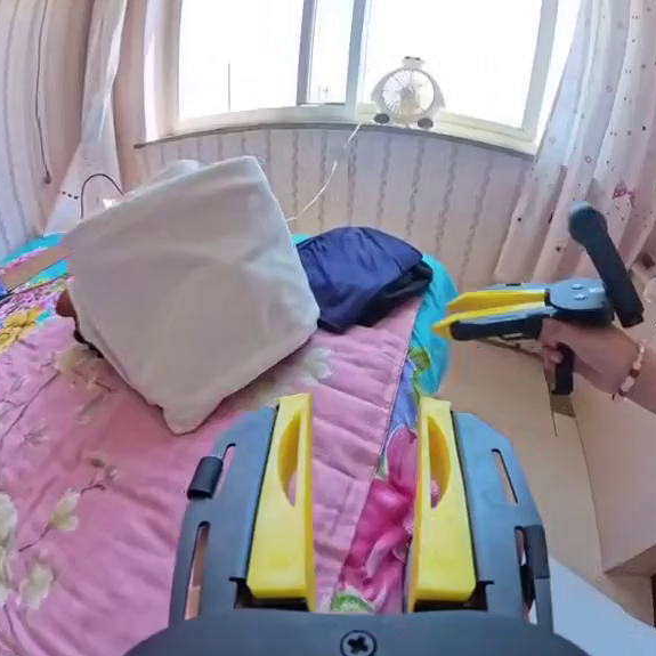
The point at 439,599 appears at a camera distance of 5 centimetres.
The point at 167,199 appears at a camera distance of 39 centimetres.
The point at 371,115 appears at a camera distance of 138 centimetres.
The point at 525,378 appears at a camera distance of 144 centimetres.
